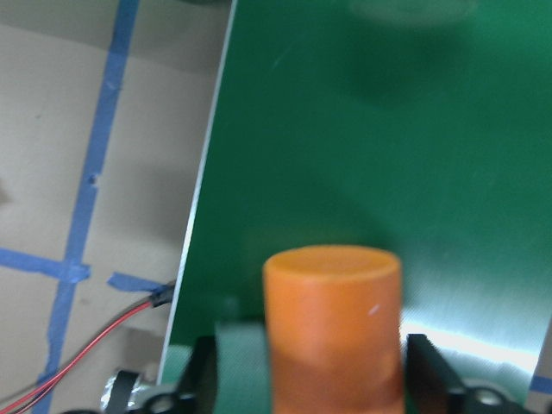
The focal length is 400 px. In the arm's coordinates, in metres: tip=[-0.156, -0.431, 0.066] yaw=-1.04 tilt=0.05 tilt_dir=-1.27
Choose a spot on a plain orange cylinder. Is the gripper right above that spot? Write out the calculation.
Plain orange cylinder: pixel (332, 297)
Where the gripper would land: (309, 351)
Offset right in the picture ≈ 0.002 m
Offset up in the picture ≈ 0.036 m
Picture right, in the arm's axes = (cos(yaw), sin(yaw)) = (cos(-1.04), sin(-1.04)) = (0.506, -0.862)
Picture up, in the arm's axes = (-sin(yaw), cos(yaw)) = (0.862, 0.506)
Move = offset right × picture right + offset up × picture up = 0.002 × (0.506, -0.862) + 0.036 × (0.862, 0.506) = (0.032, 0.016) m
New position = tip + move = (-0.156, -0.431) + (0.032, 0.016) = (-0.124, -0.415) m
Distance to move = √(0.032² + 0.016²) = 0.036 m
Lined up (within 0.02 m)? 0.036 ≥ 0.02, so no
